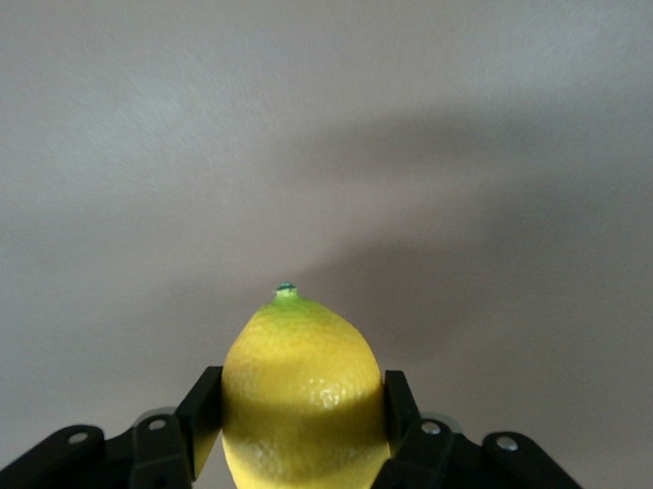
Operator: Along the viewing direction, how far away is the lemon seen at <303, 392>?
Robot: Roughly 121 millimeters
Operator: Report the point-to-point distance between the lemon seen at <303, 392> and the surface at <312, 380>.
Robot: Roughly 5 millimeters
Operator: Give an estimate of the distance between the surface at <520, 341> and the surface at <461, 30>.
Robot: Roughly 198 millimeters
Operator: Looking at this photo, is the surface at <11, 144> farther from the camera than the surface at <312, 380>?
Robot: Yes
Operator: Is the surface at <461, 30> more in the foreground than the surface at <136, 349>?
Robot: Yes
